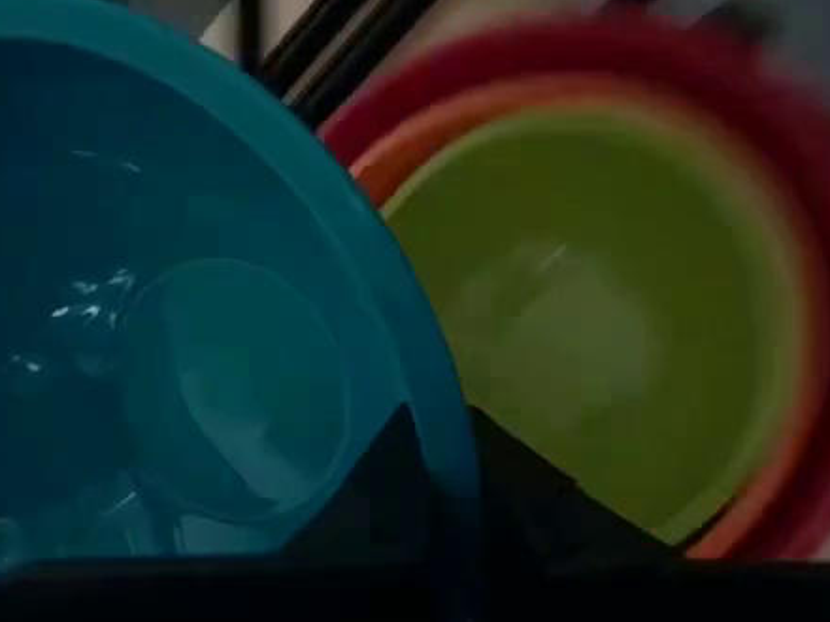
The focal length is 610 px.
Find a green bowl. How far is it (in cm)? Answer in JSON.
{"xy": [598, 251], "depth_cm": 27.6}
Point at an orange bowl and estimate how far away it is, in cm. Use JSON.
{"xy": [444, 123], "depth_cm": 28.5}
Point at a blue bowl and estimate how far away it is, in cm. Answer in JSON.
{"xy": [121, 336], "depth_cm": 14.4}
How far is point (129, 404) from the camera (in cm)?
14.6
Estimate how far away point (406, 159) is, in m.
0.291
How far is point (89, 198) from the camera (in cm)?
12.8
